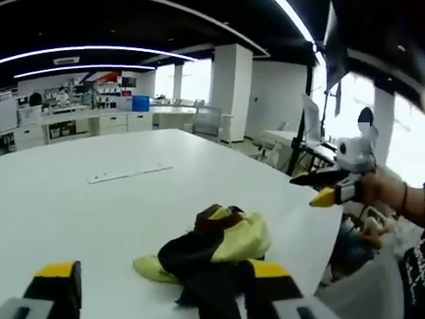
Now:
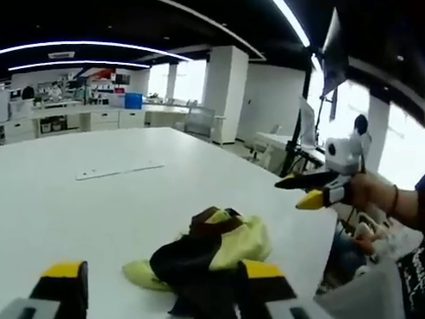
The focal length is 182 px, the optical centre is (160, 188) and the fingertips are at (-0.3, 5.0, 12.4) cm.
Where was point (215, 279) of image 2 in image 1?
[218, 272]
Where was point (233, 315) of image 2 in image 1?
[234, 305]
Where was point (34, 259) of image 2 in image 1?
[37, 261]
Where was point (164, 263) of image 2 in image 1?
[171, 257]
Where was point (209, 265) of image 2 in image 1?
[211, 257]
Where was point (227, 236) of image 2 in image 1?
[229, 231]
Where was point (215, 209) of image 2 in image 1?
[217, 207]
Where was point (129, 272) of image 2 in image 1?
[139, 266]
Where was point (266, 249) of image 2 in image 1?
[265, 243]
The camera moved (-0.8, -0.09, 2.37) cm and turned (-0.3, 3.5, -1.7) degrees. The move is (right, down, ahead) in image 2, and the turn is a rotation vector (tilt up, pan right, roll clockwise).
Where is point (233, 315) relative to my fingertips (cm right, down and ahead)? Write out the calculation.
In image 1: (234, 305)
Lens distortion: too large to triangulate
Estimated depth ≈ 15.2 cm
Right of the camera ≈ 8.0 cm
Down from the camera ≈ 13.9 cm
Offset = (right, down, depth) - fingertips = (8.0, 13.9, 15.2) - (-0.3, 5.0, 12.4) = (8.3, 8.9, 2.8) cm
If I closed now, would that point be between the fingertips? no
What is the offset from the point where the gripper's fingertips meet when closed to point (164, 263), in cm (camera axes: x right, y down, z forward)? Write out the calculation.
In image 1: (171, 257)
Lens distortion: small
Corrected for the turn = (171, 257) rotated by (0.3, -3.5, 1.7) degrees = (158, 256)
Parallax in y = 256 - 263 = -7 px, too small to triangulate
Estimated depth ≈ 21.4 cm
Right of the camera ≈ 0.5 cm
Down from the camera ≈ 9.4 cm
Offset = (right, down, depth) - fingertips = (0.5, 9.4, 21.4) - (-0.3, 5.0, 12.4) = (0.8, 4.4, 9.0) cm
If I closed now, would that point be between the fingertips? no
